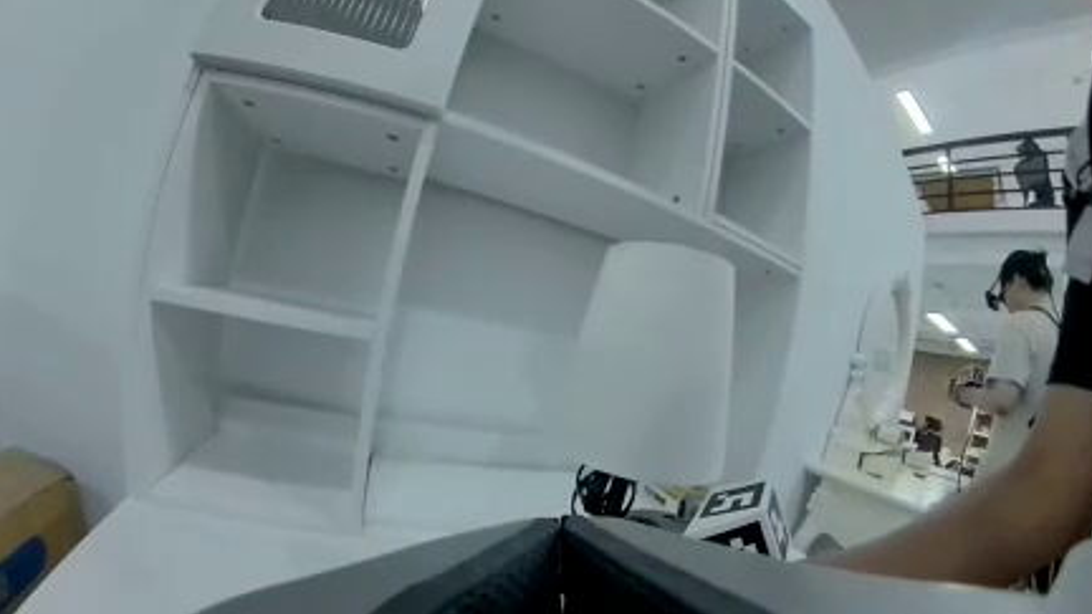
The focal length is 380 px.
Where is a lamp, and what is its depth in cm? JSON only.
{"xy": [655, 349], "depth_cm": 27.4}
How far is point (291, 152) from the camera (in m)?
0.492
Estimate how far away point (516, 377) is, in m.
0.730
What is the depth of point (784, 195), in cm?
70.9
